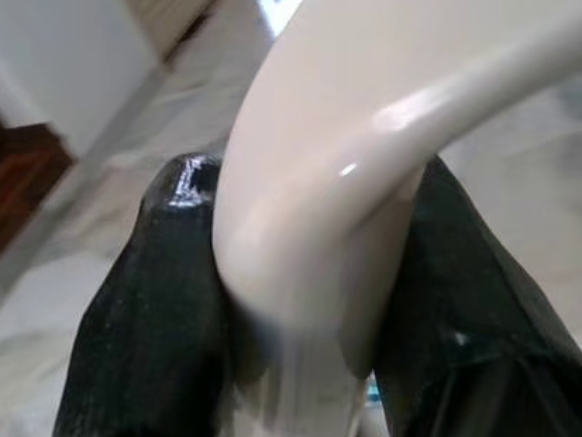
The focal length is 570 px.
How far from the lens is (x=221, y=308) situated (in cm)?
6.6

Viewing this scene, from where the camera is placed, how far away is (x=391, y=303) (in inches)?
2.88

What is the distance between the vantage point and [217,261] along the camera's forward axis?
0.068m

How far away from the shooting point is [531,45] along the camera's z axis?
0.254 feet

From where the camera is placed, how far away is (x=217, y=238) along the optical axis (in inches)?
2.63

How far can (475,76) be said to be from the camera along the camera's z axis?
3.22 inches

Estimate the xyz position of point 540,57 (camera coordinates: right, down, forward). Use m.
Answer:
(0.033, -0.022, 0.079)

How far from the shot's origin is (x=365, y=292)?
0.067 m

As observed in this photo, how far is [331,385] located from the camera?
0.268 ft

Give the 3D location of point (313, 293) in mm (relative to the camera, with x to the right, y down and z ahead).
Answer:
(2, 8, 65)
